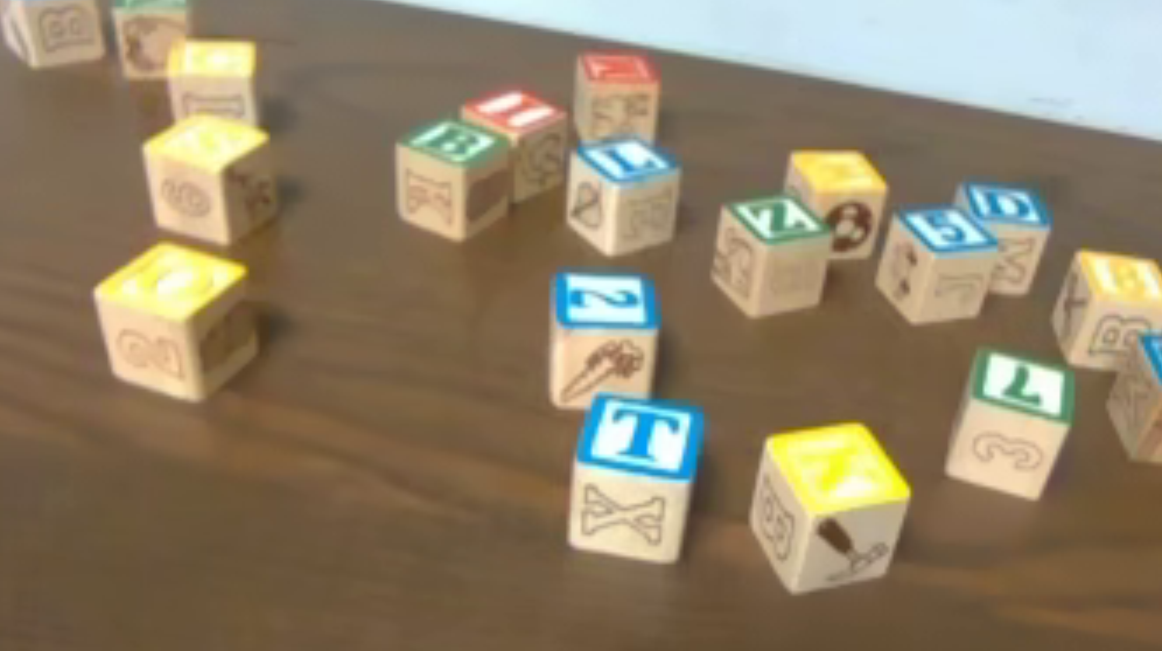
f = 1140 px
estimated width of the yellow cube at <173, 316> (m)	0.038
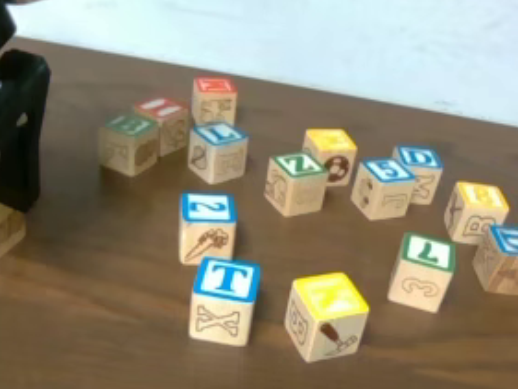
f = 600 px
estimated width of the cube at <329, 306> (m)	0.043
